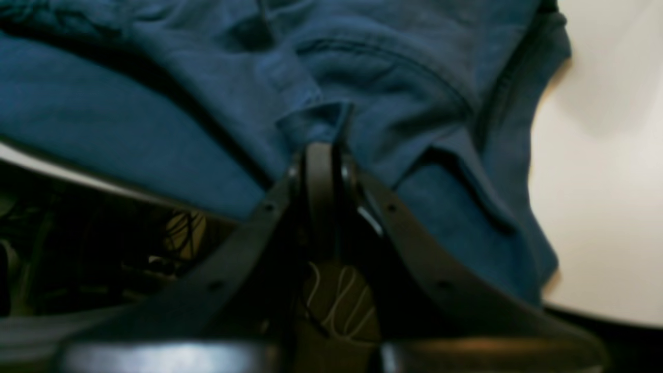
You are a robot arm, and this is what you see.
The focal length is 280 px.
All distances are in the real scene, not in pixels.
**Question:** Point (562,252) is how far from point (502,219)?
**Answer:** 0.050 metres

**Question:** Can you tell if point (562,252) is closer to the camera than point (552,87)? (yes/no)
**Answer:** yes

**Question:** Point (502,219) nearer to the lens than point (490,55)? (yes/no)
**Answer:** yes

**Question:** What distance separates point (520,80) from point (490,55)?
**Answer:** 0.031 metres

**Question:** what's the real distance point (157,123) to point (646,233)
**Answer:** 0.298 metres

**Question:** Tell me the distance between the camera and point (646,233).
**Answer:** 0.156 metres

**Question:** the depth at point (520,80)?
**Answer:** 0.175 metres

